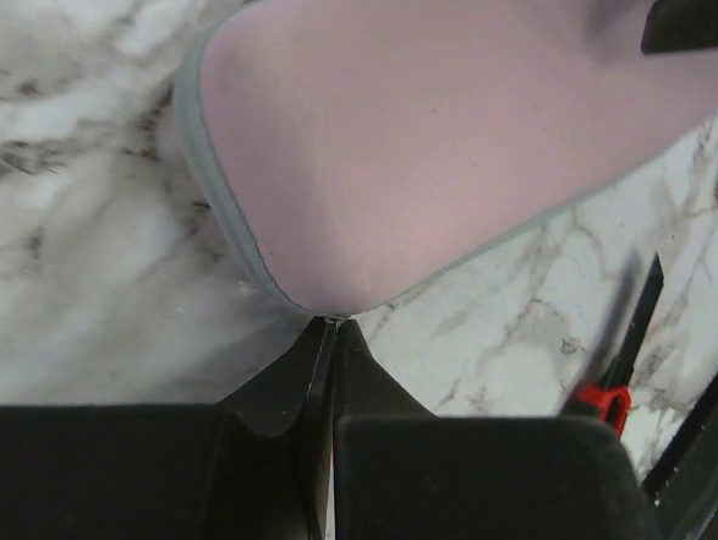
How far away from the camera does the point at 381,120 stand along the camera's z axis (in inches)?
4.15

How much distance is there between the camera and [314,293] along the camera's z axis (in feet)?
0.349

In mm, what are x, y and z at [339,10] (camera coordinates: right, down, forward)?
(-4, -55, 101)

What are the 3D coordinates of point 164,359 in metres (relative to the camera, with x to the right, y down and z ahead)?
(-0.055, 0.025, 0.134)

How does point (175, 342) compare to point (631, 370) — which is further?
point (631, 370)

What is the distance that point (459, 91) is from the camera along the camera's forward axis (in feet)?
0.367

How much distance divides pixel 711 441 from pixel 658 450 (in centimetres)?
6.8

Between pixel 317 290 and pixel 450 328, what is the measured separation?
0.314 ft

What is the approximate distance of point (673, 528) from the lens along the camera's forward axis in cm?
31.2

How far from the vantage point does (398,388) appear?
8.9 cm

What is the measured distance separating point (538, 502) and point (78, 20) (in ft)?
0.449

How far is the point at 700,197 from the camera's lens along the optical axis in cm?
27.7

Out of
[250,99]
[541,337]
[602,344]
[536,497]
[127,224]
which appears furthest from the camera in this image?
[602,344]

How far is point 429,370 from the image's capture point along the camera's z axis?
0.186m

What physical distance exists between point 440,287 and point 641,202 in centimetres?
13.8

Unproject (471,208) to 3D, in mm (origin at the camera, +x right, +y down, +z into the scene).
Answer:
(27, -15, 117)

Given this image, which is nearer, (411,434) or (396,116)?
(411,434)

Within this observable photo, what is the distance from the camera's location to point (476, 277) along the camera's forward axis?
0.630 feet

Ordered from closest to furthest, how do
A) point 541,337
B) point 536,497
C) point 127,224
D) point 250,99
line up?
point 536,497 → point 250,99 → point 127,224 → point 541,337

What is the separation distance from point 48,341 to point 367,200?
0.087 metres

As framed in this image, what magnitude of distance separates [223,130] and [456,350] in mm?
130

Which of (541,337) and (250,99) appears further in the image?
(541,337)

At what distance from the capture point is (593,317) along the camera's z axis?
237mm
